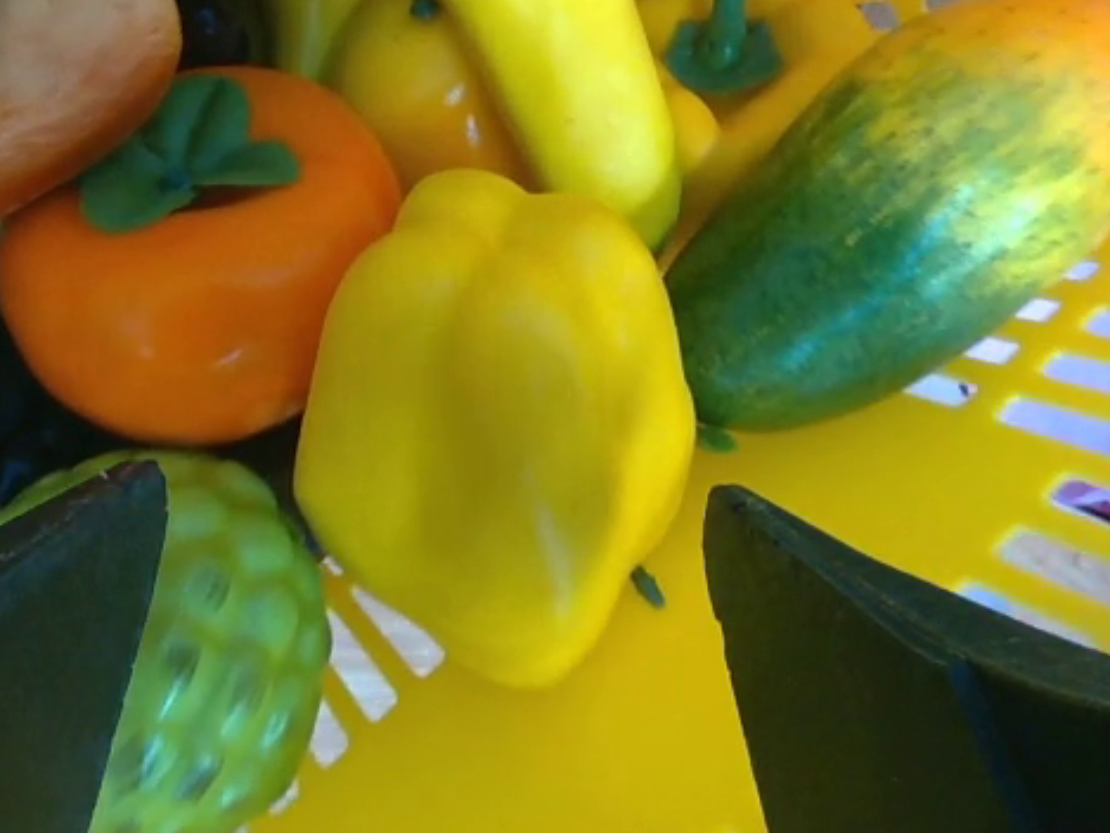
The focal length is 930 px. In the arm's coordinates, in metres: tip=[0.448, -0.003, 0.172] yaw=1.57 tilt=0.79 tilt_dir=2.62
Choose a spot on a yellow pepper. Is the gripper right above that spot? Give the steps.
Yellow pepper: pixel (495, 446)
Going straight down, the gripper lands at: (392, 462)
Offset right in the image ≈ 0.013 m
Offset up in the image ≈ 0.005 m
Image right, in the arm's axes = (cos(yaw), sin(yaw)) = (cos(1.57), sin(1.57)) = (0.001, 1.000)
Image up, in the arm's axes = (-sin(yaw), cos(yaw)) = (-1.000, 0.001)
Move = offset right × image right + offset up × image up = 0.013 × (0.001, 1.000) + 0.005 × (-1.000, 0.001) = (-0.005, 0.013) m
Target = tip + move = (0.448, -0.003) + (-0.005, 0.013) = (0.443, 0.010) m
Length of the move = √((-0.005)² + 0.013²) = 0.014 m
Lined up (within 0.02 m)? 0.014 < 0.02, so yes
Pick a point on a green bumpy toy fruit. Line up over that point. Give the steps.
Green bumpy toy fruit: pixel (221, 701)
Going straight down, the gripper lands at: (392, 462)
Offset right in the image ≈ -0.031 m
Offset up in the image ≈ -0.040 m
Image right, in the arm's axes = (cos(yaw), sin(yaw)) = (cos(1.57), sin(1.57)) = (0.001, 1.000)
Image up, in the arm's axes = (-sin(yaw), cos(yaw)) = (-1.000, 0.001)
Move = offset right × image right + offset up × image up = -0.031 × (0.001, 1.000) + (-0.040) × (-1.000, 0.001) = (0.040, -0.031) m
Target = tip + move = (0.448, -0.003) + (0.040, -0.031) = (0.488, -0.034) m
Length of the move = √(0.040² + (-0.031)²) = 0.051 m
Already lined up (within 0.02 m)? 0.051 ≥ 0.02, so no
